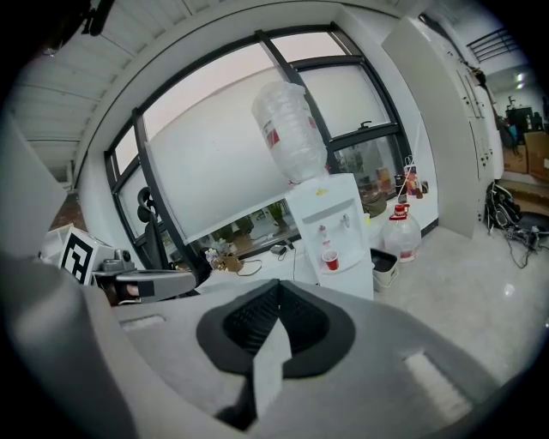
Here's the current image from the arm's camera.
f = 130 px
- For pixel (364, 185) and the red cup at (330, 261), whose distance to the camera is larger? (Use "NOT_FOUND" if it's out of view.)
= pixel (364, 185)
